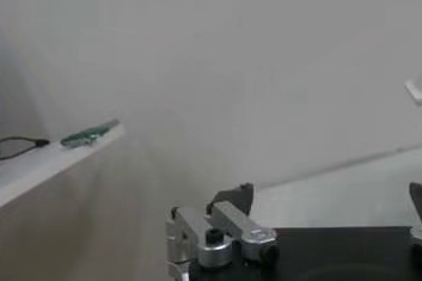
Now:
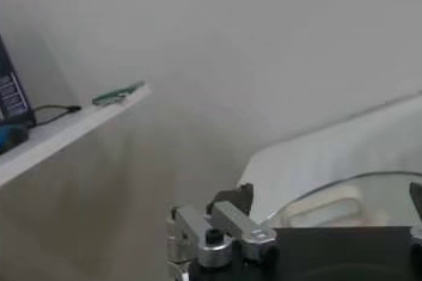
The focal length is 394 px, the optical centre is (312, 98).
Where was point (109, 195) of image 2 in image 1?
[69, 233]
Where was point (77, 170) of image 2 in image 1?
[37, 205]
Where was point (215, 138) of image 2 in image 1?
[187, 181]
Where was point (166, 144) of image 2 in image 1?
[136, 184]
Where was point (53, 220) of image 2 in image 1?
[4, 257]
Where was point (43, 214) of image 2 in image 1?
out of view
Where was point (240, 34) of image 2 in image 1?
[222, 79]
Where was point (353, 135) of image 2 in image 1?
[328, 191]
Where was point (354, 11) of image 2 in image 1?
[337, 66]
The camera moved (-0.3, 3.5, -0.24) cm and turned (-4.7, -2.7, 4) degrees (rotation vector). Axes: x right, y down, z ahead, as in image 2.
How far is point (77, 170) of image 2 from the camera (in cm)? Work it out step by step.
Match in image 1: (37, 205)
Lens distortion: small
Without the rotation = (37, 205) rotated by (4.7, 2.7, -4) degrees = (75, 186)
Shift in y = 186 − 170 = 16 px
Pixels from centre = 186 − 98 = 88 px
Depth = (focal length × move down − pixels from centre × move ahead) / shift = (394 × 3.5 − 88 × (-0.24)) / 16 = (1379 − (-21.12)) / 16 = 1400.12 / 16 = 87.5 cm
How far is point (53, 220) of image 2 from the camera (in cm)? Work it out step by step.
Match in image 1: (4, 257)
Lens distortion: too large to triangulate
Depth by eye ≈ 91.6 cm
